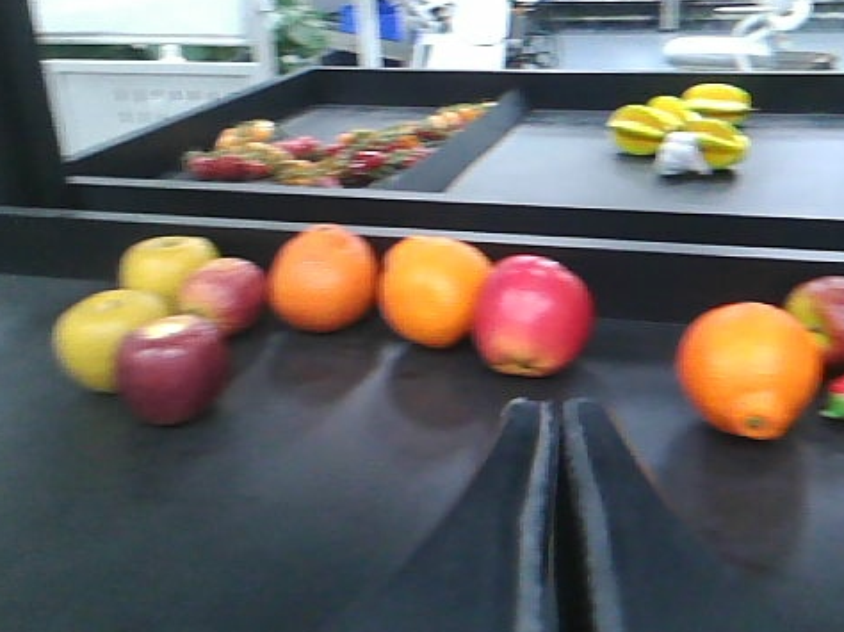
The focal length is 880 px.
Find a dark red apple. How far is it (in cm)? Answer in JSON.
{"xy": [533, 319], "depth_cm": 66.1}
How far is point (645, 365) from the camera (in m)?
0.717
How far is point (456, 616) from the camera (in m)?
0.069
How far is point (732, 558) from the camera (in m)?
0.504
